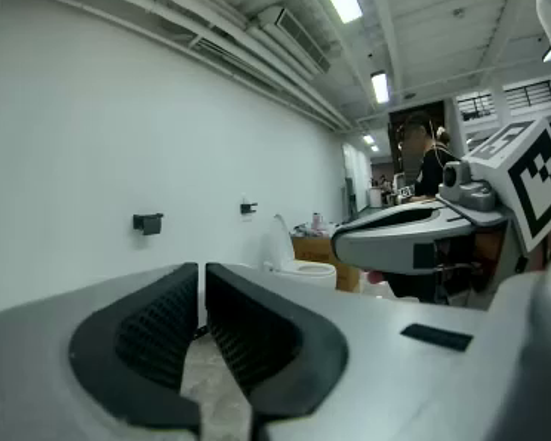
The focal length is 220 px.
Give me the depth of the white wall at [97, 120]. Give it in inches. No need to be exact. Around 36 inches.
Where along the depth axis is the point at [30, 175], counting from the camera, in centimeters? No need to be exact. 65 centimeters or so.
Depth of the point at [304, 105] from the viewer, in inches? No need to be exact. I'd estimate 130 inches.
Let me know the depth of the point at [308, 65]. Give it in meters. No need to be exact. About 2.22 meters.
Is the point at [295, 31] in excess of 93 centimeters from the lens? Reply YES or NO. YES
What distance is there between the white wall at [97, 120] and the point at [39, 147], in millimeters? ~379 millimeters
